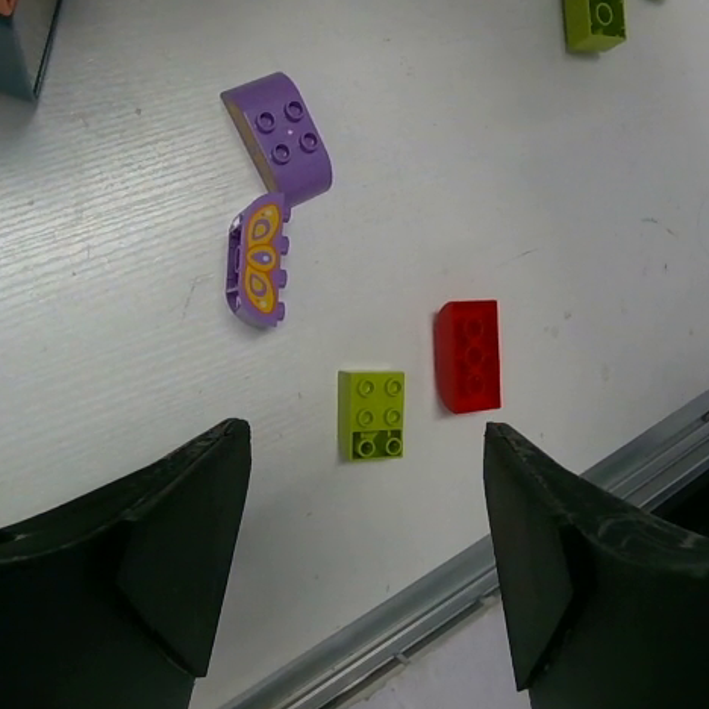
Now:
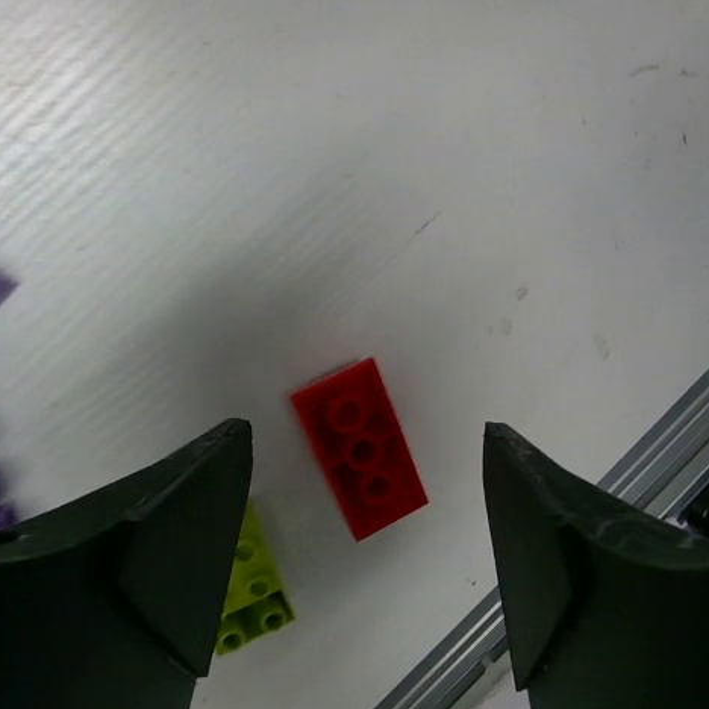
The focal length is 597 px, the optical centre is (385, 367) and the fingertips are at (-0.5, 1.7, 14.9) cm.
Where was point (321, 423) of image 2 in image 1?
[459, 327]
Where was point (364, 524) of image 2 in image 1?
[461, 404]
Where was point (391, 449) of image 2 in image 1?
[490, 363]
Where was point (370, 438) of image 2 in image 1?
[481, 349]
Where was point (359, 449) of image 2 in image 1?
[473, 353]
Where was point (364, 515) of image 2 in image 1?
[463, 399]
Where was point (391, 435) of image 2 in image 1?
[492, 354]
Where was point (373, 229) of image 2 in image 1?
[500, 242]
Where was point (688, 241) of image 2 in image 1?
[660, 329]
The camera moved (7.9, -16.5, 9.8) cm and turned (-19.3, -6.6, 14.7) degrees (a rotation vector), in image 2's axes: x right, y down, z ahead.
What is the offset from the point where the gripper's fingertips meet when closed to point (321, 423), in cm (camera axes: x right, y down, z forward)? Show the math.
Same point in image 1: (459, 327)
Lens distortion: small
With the camera's turn undone = (459, 327) rotated by (19.3, 6.6, -14.7) degrees = (498, 81)
Disparity in y = 81 - 423 = -342 px
Pixels from centre = 81 - 367 = -286 px
Depth = (focal length × move down - pixels from centre × move ahead) / disparity = (597 × (-16.5) - (-286) × 9.8) / (-342) = (-9850.5 - (-2802.8)) / (-342) = -7047.7 / (-342) = 20.6 cm
Right of the camera = (x - centre x) × depth / focal length = (321 - 385) × 20.6 / 597 = -2.2 cm
Down from the camera = (y - centre y) × depth / focal length = (423 - 367) × 20.6 / 597 = 1.9 cm
Offset = (right, down, depth) - fingertips = (-2.2, 1.9, 20.6) - (-0.5, 1.7, 14.9) = (-1.7, 0.2, 5.7) cm
Between the fingers? no
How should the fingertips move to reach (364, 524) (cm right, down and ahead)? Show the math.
Same point in image 1: (461, 404)
Lens distortion: small
With the camera's turn undone = (461, 404) rotated by (19.3, 6.6, -14.7) degrees = (517, 167)
Disparity in y = 167 - 524 = -357 px
Pixels from centre = 167 - 367 = -200 px
Depth = (focal length × move down - pixels from centre × move ahead) / disparity = (597 × (-16.5) - (-200) × 9.8) / (-357) = (-9850.5 - (-1960)) / (-357) = -7890.5 / (-357) = 22.1 cm
Right of the camera = (x - centre x) × depth / focal length = (364 - 385) × 22.1 / 597 = -0.8 cm
Down from the camera = (y - centre y) × depth / focal length = (524 - 367) × 22.1 / 597 = 5.8 cm
Offset = (right, down, depth) - fingertips = (-0.8, 5.8, 22.1) - (-0.5, 1.7, 14.9) = (-0.3, 4.1, 7.2) cm
Between the fingers? no
